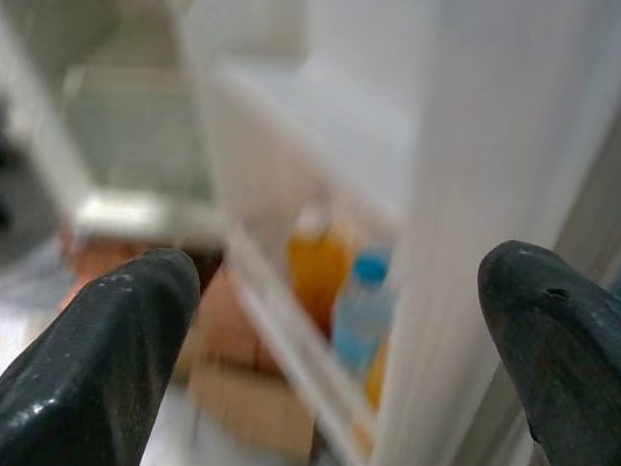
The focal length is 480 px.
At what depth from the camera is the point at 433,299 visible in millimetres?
276

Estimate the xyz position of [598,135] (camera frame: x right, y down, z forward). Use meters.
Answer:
(0.134, -0.046, 0.223)

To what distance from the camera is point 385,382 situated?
1.092ft

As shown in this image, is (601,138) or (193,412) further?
(193,412)

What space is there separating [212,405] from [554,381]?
839 millimetres

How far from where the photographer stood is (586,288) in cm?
7.4

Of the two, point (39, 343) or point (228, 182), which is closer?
point (39, 343)

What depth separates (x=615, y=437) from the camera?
0.061 meters

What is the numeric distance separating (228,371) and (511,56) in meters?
0.771

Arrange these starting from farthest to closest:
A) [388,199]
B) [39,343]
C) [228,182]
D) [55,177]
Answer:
[55,177] → [228,182] → [388,199] → [39,343]

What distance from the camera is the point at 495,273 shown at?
9.4 cm

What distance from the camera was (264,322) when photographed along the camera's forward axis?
24.95 inches

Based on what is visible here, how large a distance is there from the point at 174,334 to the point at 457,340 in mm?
266

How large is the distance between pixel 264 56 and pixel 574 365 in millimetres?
437

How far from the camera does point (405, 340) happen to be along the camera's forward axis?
0.295m

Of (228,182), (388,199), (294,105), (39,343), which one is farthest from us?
(228,182)

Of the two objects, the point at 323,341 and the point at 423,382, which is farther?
the point at 323,341

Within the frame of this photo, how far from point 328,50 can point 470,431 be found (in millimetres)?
360

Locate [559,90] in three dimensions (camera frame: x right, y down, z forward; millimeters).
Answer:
(107, -61, 207)

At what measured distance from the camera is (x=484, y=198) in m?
0.236

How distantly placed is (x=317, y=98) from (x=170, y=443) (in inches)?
27.50

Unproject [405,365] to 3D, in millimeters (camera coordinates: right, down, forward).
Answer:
(63, 89, 317)

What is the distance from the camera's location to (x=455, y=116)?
0.199m
